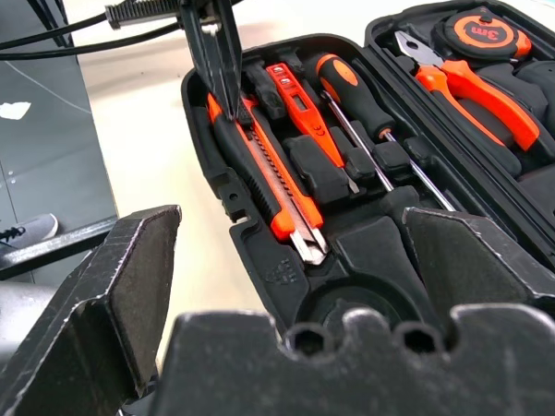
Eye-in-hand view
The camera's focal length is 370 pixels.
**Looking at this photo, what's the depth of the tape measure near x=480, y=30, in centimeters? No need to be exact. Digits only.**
29

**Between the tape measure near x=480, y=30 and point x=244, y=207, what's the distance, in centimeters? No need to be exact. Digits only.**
24

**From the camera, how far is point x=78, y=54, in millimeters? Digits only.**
307

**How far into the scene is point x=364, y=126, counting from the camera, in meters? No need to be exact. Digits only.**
0.24

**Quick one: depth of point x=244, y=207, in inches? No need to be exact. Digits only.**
8

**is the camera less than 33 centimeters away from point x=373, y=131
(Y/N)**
Y

